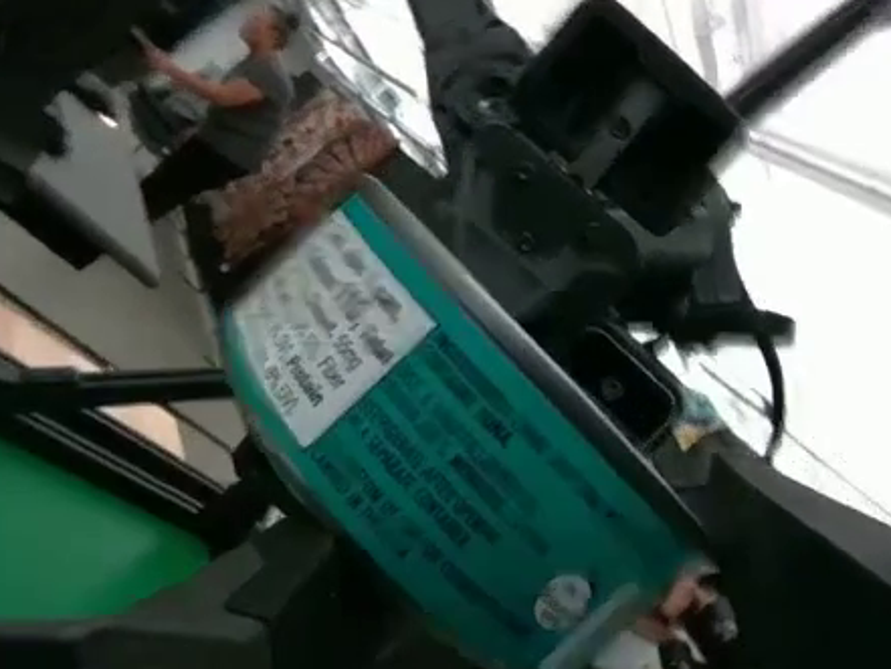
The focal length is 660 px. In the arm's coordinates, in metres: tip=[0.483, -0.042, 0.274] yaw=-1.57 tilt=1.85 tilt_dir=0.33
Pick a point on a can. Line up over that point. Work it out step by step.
Can: at (449, 445)
Where the gripper would land: below the image
Error right in the image ≈ -0.016 m
Error up in the image ≈ -0.029 m (measured in the arm's xy plane; from this camera angle, the point appears above the landing spot)
Image right, in the arm's axes = (cos(yaw), sin(yaw)) = (cos(-1.57), sin(-1.57)) = (0.001, -1.000)
Image up, in the arm's axes = (-sin(yaw), cos(yaw)) = (1.000, 0.001)
Move = error right * image right + error up * image up = -0.016 * (0.001, -1.000) + (-0.029) * (1.000, 0.001) = (-0.029, 0.016) m
New position = tip + move = (0.483, -0.042) + (-0.029, 0.016) = (0.454, -0.026) m
Distance to move = sqrt((-0.029)^2 + 0.016^2) = 0.033 m
Lined up before the move (within 0.02 m)? 0.033 >= 0.02, so no
